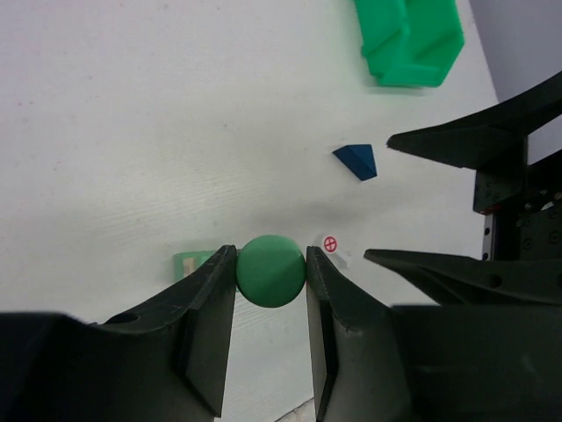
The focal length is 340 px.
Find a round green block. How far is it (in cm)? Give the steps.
Location: (272, 265)
Opposite edges: (271, 235), (271, 307)
Size in the image = 307 - 235 = 72 px
Real size ~ 2.9 cm
Distance from the camera = focal length * real size / size in the image = 340 * 2.9 / 72 = 13.7 cm
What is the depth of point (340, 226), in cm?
41.8
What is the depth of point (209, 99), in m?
0.358
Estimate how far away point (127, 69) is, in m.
0.322
